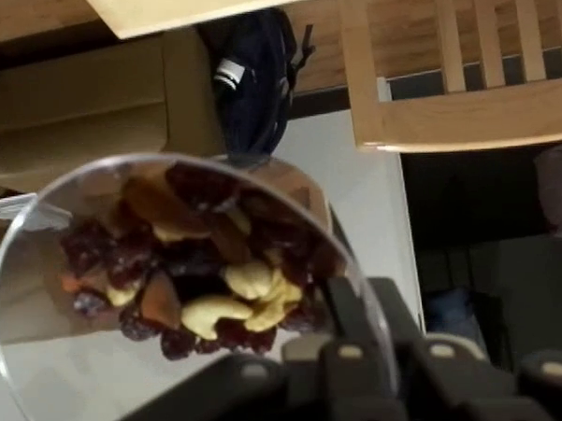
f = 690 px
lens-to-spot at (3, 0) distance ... 5.5 feet
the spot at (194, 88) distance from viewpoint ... 5.3 feet
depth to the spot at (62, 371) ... 0.6 feet
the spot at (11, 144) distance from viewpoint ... 5.4 feet
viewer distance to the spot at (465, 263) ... 14.4 feet
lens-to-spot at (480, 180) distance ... 11.2 feet
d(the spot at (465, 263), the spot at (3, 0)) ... 11.1 feet
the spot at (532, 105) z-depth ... 2.6 feet
